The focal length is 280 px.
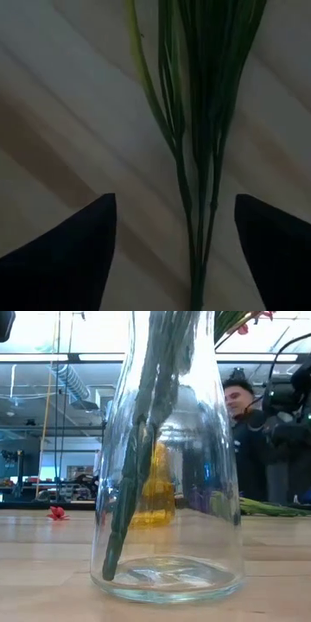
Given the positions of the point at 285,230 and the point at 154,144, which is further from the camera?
the point at 154,144

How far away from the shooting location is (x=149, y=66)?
0.159 meters

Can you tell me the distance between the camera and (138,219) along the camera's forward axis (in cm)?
16.9

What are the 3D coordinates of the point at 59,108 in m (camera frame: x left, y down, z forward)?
(0.058, -0.028, 0.169)

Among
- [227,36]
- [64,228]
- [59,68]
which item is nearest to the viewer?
[64,228]

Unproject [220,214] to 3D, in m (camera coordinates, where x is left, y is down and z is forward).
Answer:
(-0.037, 0.034, 0.161)

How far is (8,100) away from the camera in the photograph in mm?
174

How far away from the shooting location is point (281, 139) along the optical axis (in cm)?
15.2

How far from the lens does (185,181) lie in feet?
0.525

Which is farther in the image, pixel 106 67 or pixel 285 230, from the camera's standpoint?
pixel 106 67

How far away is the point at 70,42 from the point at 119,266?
13.9cm

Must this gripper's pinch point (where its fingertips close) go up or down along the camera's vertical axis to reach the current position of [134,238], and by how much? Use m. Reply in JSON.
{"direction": "down", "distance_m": 0.032}

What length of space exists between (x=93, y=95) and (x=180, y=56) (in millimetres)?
55

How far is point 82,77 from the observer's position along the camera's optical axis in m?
0.165

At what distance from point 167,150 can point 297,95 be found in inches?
2.95

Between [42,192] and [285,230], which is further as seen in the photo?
[42,192]

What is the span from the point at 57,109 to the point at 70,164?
0.113ft

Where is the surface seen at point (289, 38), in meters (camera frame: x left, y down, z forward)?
(-0.069, -0.061, 0.147)

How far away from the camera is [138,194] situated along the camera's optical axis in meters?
0.167

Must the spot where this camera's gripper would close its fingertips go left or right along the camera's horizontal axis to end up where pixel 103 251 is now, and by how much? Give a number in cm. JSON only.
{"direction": "left", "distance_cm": 2.5}

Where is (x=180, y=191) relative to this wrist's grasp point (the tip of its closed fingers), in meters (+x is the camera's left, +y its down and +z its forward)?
(-0.006, 0.001, 0.053)

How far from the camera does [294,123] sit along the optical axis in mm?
150

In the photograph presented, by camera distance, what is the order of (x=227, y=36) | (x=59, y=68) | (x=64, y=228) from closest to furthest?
1. (x=64, y=228)
2. (x=227, y=36)
3. (x=59, y=68)

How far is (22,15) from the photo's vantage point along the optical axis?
167 mm

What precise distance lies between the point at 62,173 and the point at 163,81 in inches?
3.26

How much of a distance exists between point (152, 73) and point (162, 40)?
18mm

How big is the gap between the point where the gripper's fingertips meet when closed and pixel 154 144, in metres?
0.060
